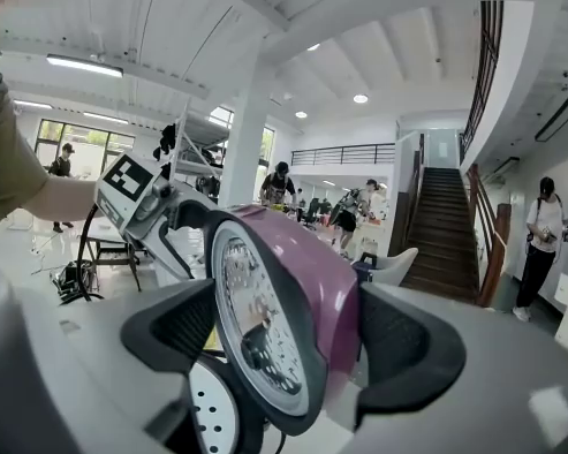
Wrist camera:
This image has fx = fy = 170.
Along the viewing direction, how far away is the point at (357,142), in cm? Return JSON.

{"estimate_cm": 605.0}

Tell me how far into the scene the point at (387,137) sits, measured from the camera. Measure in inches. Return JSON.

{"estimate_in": 207.4}

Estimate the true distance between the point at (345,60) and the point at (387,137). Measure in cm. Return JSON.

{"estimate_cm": 313.3}

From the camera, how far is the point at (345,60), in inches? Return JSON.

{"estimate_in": 147.2}

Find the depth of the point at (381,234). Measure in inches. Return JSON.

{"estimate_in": 100.1}

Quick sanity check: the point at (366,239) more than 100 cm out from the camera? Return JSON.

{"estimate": true}

